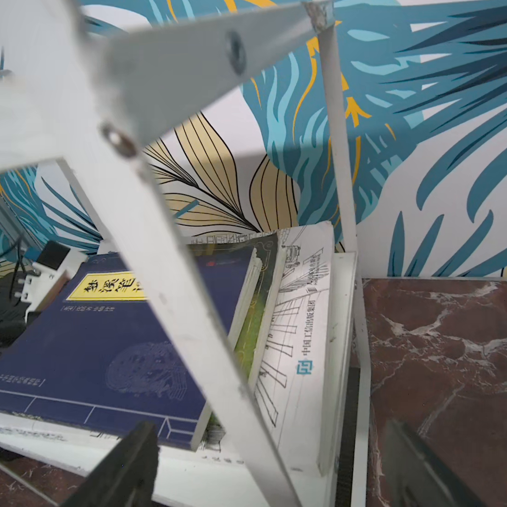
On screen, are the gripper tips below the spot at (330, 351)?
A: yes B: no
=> A
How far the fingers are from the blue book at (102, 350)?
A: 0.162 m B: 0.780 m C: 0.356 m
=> A
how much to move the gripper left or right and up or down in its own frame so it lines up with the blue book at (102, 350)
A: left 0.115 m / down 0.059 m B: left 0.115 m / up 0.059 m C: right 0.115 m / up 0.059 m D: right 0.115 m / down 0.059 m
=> A
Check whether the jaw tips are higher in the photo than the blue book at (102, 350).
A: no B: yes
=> A
